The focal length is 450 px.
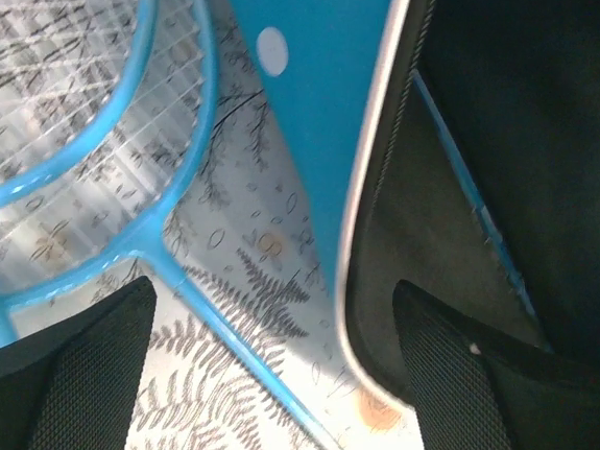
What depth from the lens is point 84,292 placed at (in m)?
0.17

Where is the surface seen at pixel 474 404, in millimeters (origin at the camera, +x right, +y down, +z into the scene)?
(33, 34, 85)

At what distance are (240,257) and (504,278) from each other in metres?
0.15

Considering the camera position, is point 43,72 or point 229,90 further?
point 229,90

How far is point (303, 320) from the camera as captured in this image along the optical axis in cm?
23.1

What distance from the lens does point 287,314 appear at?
226 mm

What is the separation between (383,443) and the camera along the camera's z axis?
10.56 inches

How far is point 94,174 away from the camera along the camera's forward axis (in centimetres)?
17.0

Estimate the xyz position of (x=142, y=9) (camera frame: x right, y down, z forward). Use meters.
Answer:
(-0.060, -0.082, 0.168)

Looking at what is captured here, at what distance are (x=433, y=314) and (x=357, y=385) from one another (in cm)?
16.1

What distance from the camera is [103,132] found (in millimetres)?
161

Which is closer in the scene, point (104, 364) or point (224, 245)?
point (104, 364)

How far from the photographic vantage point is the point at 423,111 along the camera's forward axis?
25.7 centimetres

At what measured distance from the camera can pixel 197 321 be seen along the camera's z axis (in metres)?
0.20

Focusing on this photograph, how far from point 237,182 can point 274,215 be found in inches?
1.02

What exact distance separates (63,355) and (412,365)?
0.09 metres

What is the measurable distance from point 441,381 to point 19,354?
0.287 ft

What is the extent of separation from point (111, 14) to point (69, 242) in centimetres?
9.0

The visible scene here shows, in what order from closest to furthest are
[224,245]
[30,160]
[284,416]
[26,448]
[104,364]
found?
1. [26,448]
2. [104,364]
3. [30,160]
4. [224,245]
5. [284,416]

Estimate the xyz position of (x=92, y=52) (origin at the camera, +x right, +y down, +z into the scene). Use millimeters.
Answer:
(-80, -66, 168)

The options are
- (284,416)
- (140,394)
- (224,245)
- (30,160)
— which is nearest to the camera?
(30,160)

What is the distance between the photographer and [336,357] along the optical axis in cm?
24.5
